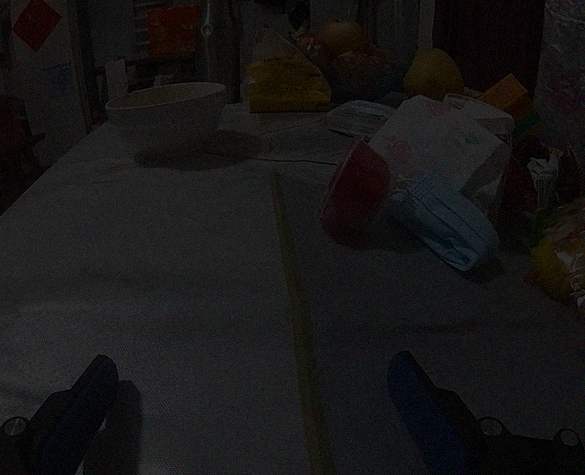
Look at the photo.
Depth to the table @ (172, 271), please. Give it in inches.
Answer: 5.9
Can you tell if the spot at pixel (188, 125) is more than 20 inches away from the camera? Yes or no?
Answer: No.
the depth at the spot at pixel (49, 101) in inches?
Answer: 69.3
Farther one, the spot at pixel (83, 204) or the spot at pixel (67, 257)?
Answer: spot at pixel (83, 204)
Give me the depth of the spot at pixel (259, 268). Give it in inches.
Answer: 6.1
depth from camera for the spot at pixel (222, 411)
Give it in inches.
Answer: 3.7
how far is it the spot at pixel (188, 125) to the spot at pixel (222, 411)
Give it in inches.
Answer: 8.7
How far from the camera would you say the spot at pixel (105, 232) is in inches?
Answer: 6.8
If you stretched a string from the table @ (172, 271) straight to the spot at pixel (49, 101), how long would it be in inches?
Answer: 100.7
